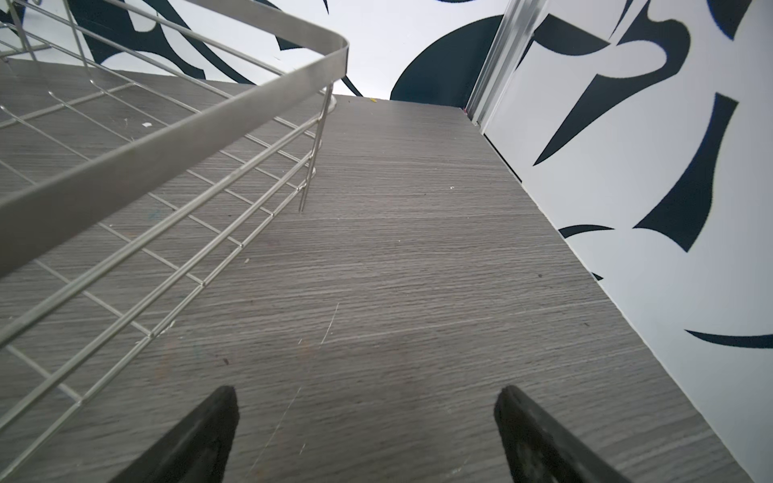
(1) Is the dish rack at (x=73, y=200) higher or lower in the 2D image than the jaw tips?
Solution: Higher
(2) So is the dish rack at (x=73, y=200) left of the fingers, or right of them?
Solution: Left
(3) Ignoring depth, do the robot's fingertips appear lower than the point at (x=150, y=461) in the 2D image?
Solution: No
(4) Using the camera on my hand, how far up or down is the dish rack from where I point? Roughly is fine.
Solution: Up: 7 centimetres
